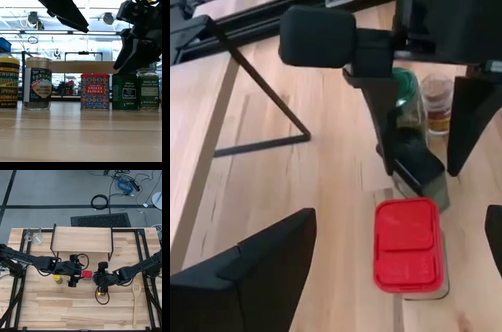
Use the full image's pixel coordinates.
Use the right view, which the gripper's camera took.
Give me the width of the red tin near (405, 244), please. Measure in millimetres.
49 millimeters
